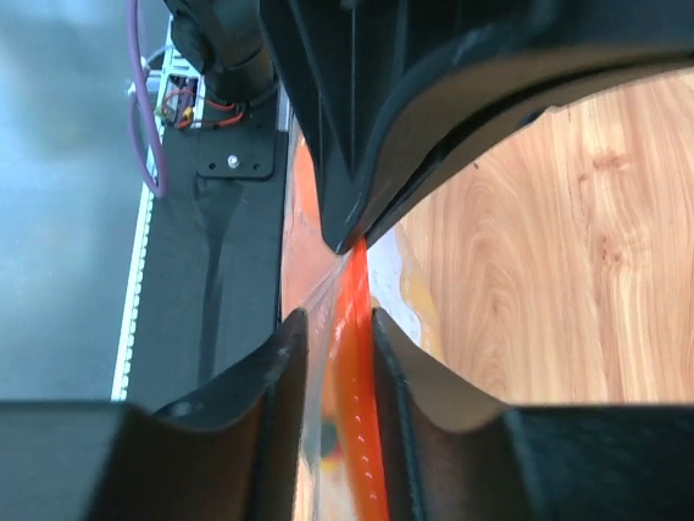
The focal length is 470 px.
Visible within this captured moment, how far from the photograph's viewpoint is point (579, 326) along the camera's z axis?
0.394 metres

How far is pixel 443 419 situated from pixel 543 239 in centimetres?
40.9

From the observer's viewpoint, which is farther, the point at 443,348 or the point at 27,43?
the point at 27,43

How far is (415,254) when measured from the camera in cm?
41.1

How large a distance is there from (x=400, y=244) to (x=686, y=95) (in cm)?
31.7

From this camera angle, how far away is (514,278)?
0.404m

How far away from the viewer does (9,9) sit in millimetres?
479

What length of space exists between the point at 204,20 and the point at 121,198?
0.615 feet

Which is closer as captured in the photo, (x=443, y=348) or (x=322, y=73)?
(x=322, y=73)

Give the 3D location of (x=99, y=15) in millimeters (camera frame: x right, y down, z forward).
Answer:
(-256, -254, 476)

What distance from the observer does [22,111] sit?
0.448m

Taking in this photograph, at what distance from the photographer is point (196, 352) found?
38.7 centimetres

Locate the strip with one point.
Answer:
[354, 365]

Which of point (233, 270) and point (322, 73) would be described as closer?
point (322, 73)

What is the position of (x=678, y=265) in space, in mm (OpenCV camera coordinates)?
(287, 4, 406)

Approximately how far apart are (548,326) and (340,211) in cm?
32.1

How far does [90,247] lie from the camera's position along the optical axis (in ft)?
1.351

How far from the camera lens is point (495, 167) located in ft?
1.415
